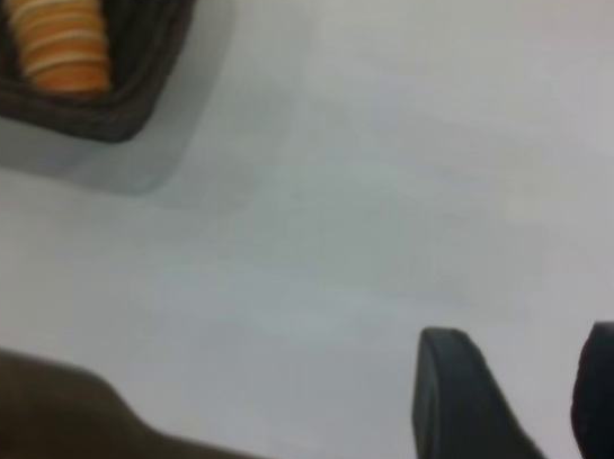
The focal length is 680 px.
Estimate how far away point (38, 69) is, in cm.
45.4
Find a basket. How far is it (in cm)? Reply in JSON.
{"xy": [147, 66], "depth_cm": 40.3}
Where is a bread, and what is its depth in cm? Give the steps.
Pixel: (56, 10)
Edges: (9, 21), (100, 3)
Span in the image = sqrt((100 - 9)^2 + (21 - 3)^2) = 93 px
Real span ≈ 6.3 cm
Depth = focal length * real span / span in the image = 680 * 6.3 / 93 = 46.1 cm
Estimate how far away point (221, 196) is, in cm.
47.0
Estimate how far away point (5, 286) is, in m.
0.442
